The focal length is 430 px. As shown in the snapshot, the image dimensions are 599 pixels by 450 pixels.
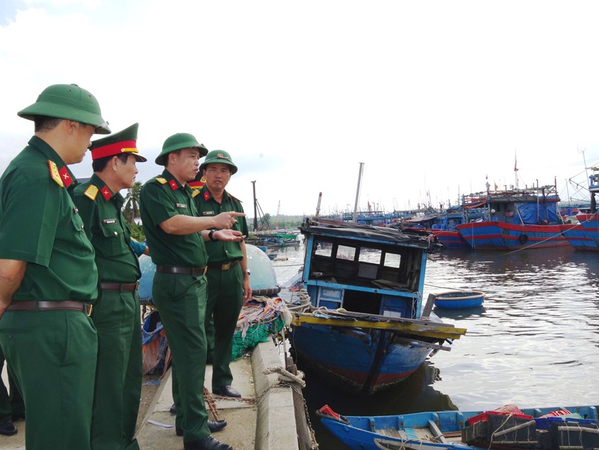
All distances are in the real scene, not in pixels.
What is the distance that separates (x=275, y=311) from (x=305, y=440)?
5.62ft

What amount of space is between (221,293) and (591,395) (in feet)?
26.8

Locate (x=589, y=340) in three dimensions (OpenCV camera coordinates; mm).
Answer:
(7706, 3060, 11413)

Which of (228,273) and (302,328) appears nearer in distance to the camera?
(228,273)

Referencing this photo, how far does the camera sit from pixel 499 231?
3592cm

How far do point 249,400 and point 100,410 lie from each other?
1736mm

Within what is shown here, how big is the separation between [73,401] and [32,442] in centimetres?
20

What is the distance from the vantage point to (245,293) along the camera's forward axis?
4261 mm

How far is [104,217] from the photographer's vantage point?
2552 millimetres

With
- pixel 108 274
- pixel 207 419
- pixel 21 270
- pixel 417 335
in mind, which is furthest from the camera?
pixel 417 335

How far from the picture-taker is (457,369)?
9886 millimetres

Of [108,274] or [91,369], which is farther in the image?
[108,274]

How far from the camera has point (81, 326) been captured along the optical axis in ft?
6.10

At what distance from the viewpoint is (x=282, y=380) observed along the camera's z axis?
4.05m

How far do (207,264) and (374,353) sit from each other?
177 inches

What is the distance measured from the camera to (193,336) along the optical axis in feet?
9.62

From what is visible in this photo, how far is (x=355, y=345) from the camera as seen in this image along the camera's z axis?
7.17 m

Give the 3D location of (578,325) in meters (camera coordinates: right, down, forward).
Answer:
(8.31, 2.99, 12.81)

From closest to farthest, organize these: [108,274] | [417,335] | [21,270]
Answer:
[21,270] < [108,274] < [417,335]

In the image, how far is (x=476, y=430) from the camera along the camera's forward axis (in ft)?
16.0

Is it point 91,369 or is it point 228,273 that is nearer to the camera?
point 91,369

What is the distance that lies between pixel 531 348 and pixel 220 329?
996 cm

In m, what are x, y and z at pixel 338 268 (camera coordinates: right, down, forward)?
(0.92, 1.02, 10.15)
